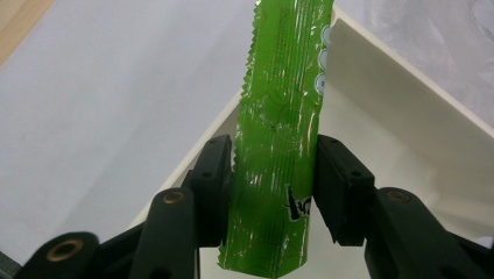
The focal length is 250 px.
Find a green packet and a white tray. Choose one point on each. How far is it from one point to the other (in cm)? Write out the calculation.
Green packet: pixel (262, 251), depth ≈ 8.9 cm
White tray: pixel (418, 140), depth ≈ 20.4 cm
Offset across the image ≈ 14.0 cm
Depth offset = 20.4 - 8.9 = 11.5 cm
Total distance = sqrt(offset across the image^2 + depth offset^2) = sqrt(14.0^2 + 11.5^2) = 18.1 cm
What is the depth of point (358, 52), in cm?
16.4
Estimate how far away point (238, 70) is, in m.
0.228
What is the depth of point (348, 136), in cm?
22.4
